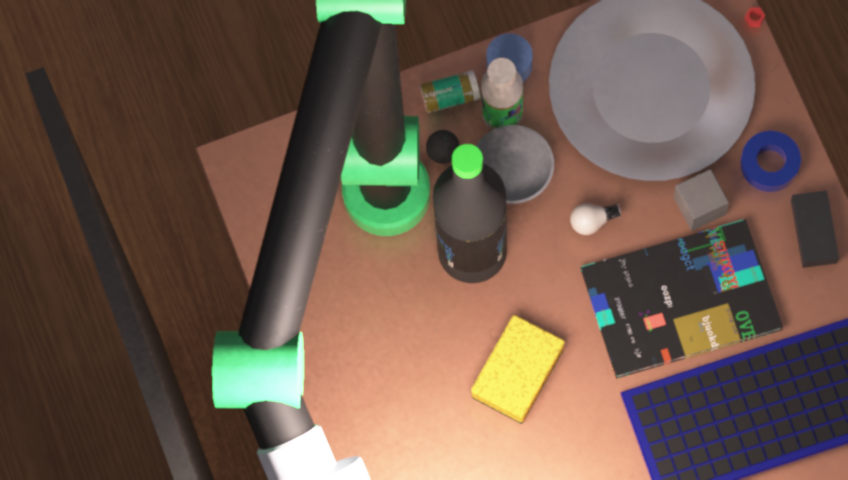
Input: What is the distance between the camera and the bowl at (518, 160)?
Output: The range from the camera to the bowl at (518, 160) is 10.5 ft.
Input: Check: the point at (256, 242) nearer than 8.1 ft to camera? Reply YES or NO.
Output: NO
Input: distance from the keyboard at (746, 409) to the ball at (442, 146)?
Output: The estimated distance from the ball at (442, 146) to the keyboard at (746, 409) is 1.4 ft.
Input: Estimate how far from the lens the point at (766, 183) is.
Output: In camera coordinates, the point at (766, 183) has a depth of 10.3 ft.
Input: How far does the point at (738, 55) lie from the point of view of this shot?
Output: The point at (738, 55) is at a depth of 10.5 ft.
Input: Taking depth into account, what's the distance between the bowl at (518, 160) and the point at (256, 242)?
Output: As the crow flies, the bowl at (518, 160) to the point at (256, 242) is 1.0 ft.
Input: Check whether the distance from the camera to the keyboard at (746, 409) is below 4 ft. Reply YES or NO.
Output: NO
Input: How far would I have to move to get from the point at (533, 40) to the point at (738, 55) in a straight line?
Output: In the real scene, the point at (533, 40) and the point at (738, 55) are separated by 0.8 ft, point to point.
